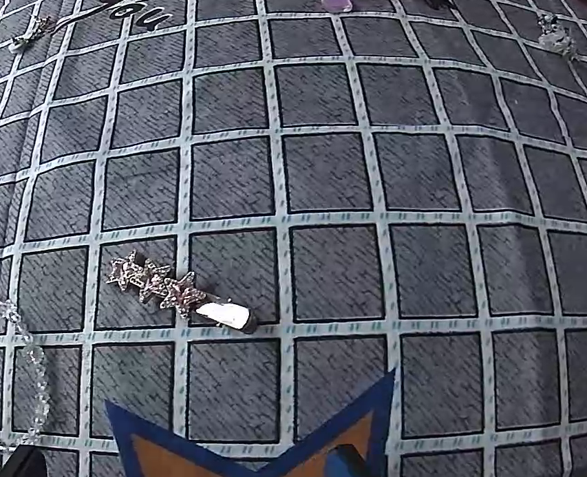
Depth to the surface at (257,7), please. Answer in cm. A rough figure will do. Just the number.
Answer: 22
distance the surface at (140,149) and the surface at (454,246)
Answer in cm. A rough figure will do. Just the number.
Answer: 14
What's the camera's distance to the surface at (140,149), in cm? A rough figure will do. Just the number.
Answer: 18
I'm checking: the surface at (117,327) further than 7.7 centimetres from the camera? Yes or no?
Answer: yes
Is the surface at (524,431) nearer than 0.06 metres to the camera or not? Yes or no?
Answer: no
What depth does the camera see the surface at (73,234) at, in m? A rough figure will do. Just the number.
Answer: 0.17
